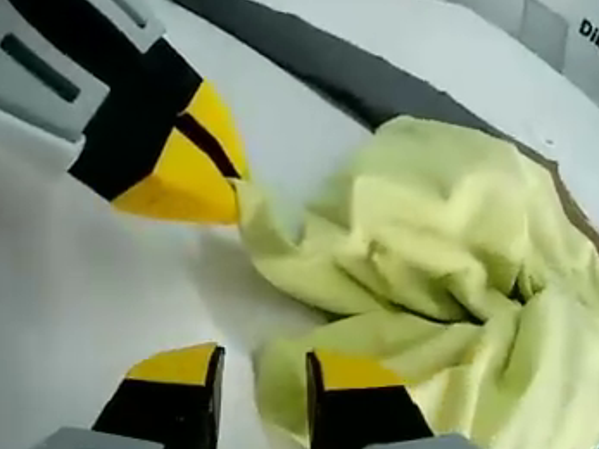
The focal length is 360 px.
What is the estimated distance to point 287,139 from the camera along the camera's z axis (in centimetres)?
22.4

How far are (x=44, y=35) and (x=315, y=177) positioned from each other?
157 millimetres

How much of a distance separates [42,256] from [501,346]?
0.203 metres

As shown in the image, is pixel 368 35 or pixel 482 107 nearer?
pixel 482 107

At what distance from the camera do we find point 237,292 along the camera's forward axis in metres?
0.151

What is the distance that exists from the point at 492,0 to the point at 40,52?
2648 millimetres

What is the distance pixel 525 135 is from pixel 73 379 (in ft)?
1.457

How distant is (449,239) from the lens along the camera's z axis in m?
0.140

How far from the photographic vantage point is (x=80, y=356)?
11.4cm

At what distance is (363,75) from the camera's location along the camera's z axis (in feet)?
1.007

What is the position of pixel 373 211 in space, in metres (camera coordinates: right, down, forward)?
(0.026, -0.004, 0.126)

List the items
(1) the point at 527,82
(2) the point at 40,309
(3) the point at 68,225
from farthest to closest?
(1) the point at 527,82
(3) the point at 68,225
(2) the point at 40,309

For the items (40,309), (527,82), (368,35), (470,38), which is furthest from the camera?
(470,38)

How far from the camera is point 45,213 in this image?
14.4cm

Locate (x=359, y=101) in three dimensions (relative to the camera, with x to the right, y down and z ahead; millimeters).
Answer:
(49, -95, 272)

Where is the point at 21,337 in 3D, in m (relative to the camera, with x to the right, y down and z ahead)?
(-0.106, 0.049, 0.108)

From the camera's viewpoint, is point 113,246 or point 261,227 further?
point 113,246

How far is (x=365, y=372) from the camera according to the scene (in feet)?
0.312

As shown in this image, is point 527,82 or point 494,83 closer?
point 494,83

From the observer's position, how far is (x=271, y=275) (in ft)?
0.431

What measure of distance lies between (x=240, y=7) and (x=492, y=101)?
0.319 metres

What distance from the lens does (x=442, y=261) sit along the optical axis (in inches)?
5.59

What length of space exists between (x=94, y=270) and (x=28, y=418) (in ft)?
0.233
